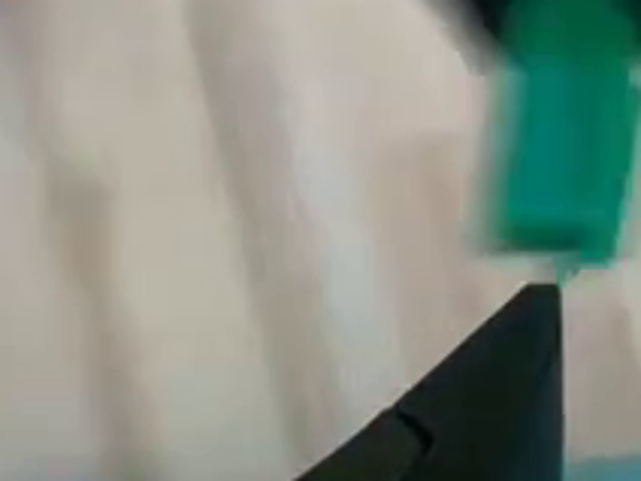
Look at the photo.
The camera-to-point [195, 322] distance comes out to 299 mm.
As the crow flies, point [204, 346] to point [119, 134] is 65 mm.
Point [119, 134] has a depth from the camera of 296 mm.
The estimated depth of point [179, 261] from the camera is 299 mm.
